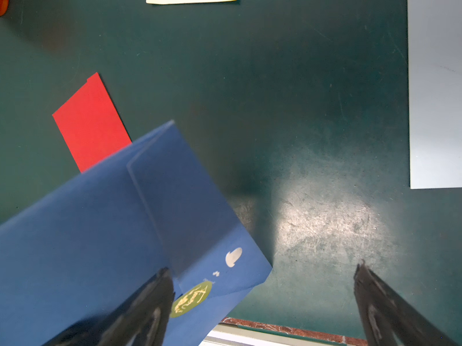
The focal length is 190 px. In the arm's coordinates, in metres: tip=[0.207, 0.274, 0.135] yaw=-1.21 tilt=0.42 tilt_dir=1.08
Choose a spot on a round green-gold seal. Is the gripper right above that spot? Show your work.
Round green-gold seal: pixel (191, 299)
Where the gripper would land: (293, 201)
Error right in the picture ~ -0.053 m
Error up in the picture ~ -0.036 m
Picture right, in the arm's axes = (cos(yaw), sin(yaw)) = (cos(-1.21), sin(-1.21)) = (0.353, -0.936)
Picture up, in the arm's axes = (-sin(yaw), cos(yaw)) = (0.936, 0.353)
Move = error right * picture right + error up * picture up = -0.053 * (0.353, -0.936) + (-0.036) * (0.936, 0.353) = (-0.052, 0.037) m
Target = tip + move = (0.207, 0.274) + (-0.052, 0.037) = (0.155, 0.311) m
Length of the move = sqrt((-0.052)**2 + 0.037**2) = 0.064 m
Lined up (within 0.02 m)? 0.064 >= 0.02, so no
